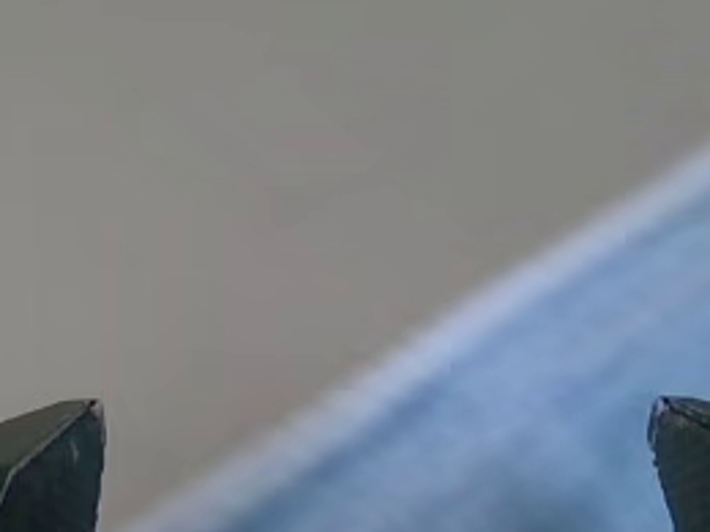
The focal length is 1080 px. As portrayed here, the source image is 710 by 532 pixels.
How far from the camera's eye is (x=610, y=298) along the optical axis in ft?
0.67

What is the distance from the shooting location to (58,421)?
91 mm

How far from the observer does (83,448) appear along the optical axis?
9.6 centimetres

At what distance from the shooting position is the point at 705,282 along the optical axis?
0.689 feet

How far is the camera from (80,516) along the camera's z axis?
0.09 meters

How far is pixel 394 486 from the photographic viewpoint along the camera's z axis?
16.2 centimetres

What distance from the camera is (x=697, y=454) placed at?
0.10 meters
